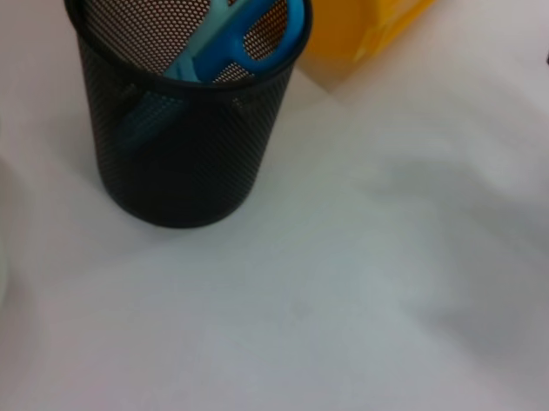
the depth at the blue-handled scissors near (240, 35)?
197 millimetres
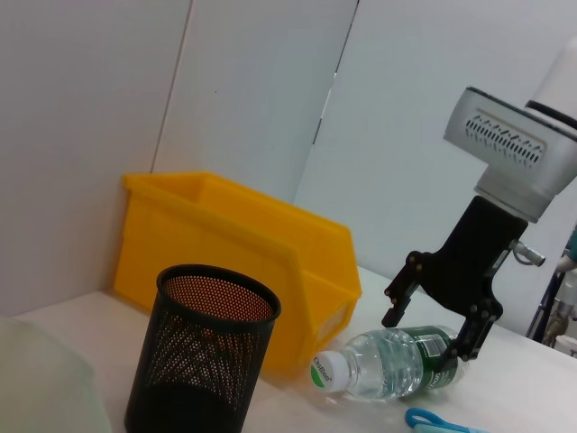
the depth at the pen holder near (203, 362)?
334 millimetres
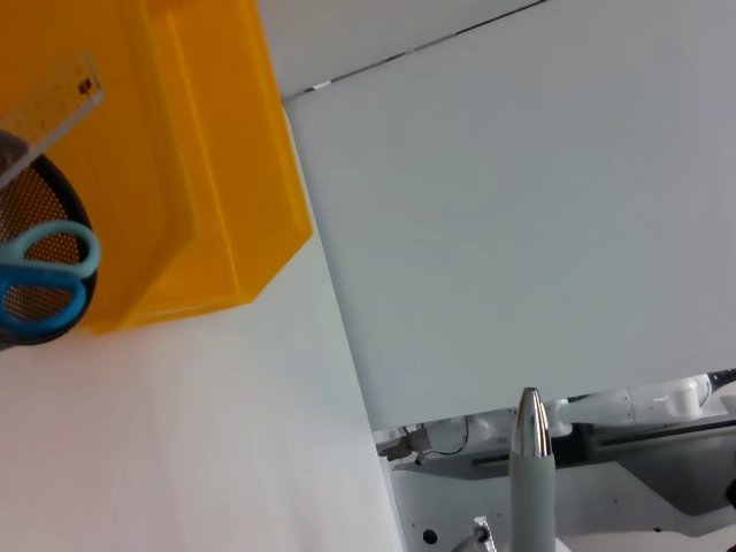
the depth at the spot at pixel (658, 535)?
1818 millimetres
